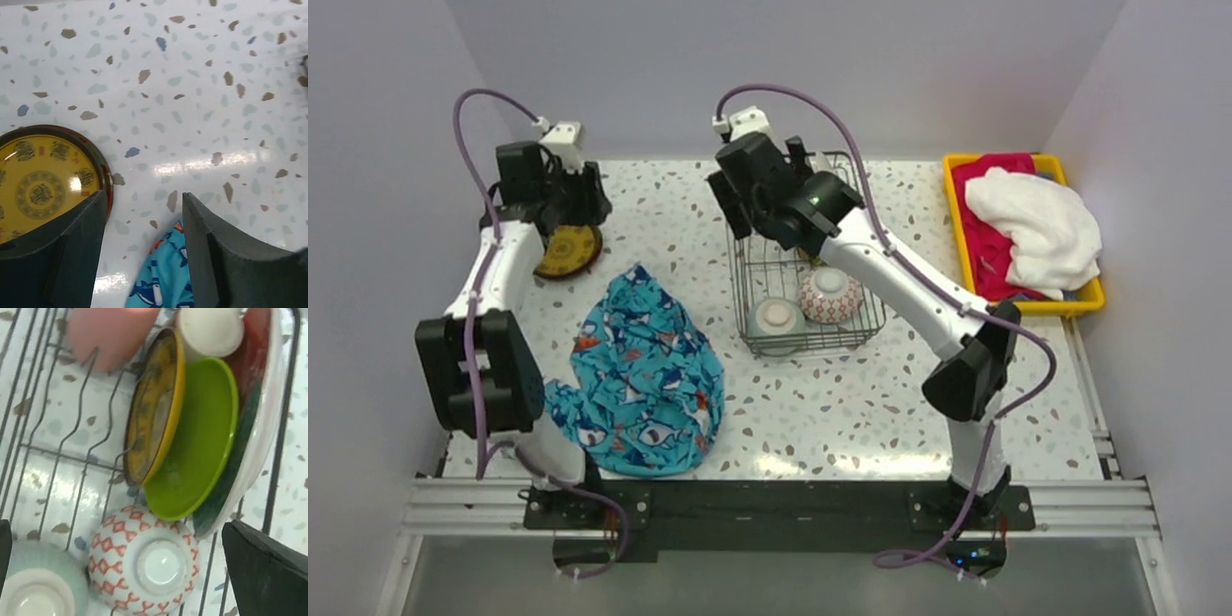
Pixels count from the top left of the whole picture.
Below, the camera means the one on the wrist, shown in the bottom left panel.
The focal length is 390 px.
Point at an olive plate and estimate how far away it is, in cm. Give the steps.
Position in the image: (151, 406)
Endpoints: (136, 486), (175, 328)
Size in the image = √((175 - 136)² + (486 - 328)²) = 163 px
Physical size ≈ 14.4 cm
Depth = focal length × physical size / size in the image = 390 × 14.4 / 163 = 34.5 cm
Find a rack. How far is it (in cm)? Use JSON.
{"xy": [46, 449], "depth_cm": 41.6}
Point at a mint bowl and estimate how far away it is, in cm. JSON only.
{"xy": [37, 607], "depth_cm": 32.6}
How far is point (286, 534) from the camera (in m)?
0.48
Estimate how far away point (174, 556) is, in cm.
36.0
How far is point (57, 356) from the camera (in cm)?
42.7
